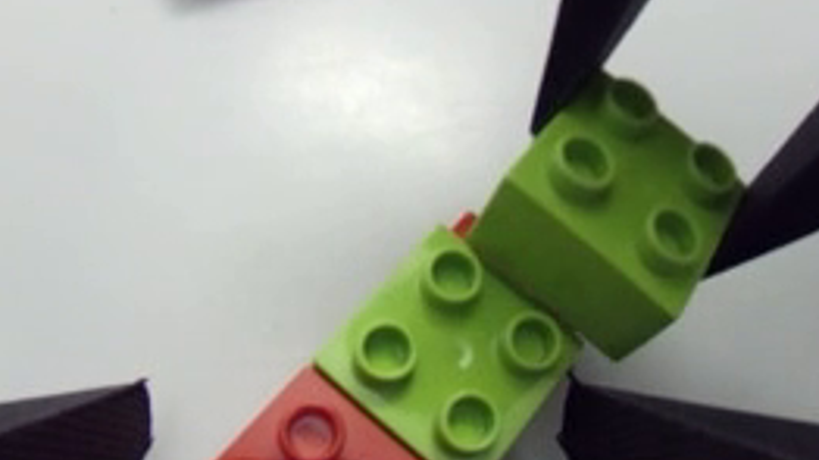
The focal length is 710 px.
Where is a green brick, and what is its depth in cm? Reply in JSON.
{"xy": [451, 358], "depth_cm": 10.4}
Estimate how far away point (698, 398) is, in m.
0.133
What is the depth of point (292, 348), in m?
0.132
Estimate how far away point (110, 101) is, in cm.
15.2
